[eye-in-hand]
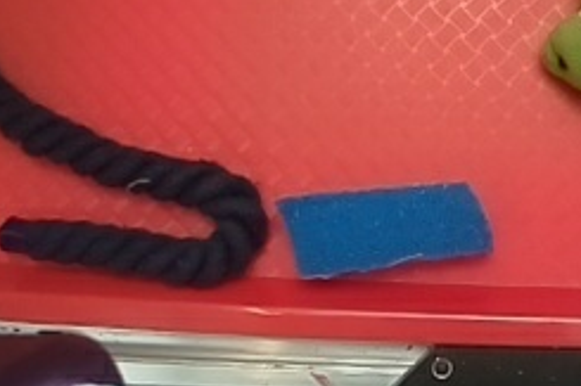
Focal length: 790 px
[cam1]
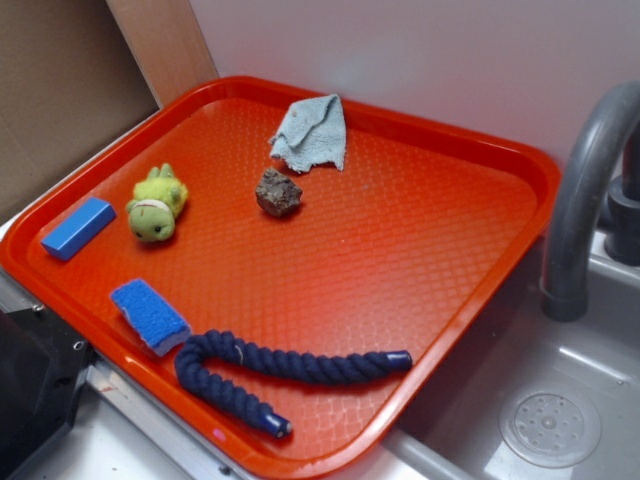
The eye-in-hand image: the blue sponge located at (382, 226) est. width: 27mm
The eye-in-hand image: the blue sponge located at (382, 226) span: 69mm
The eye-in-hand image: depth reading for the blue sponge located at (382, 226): 274mm
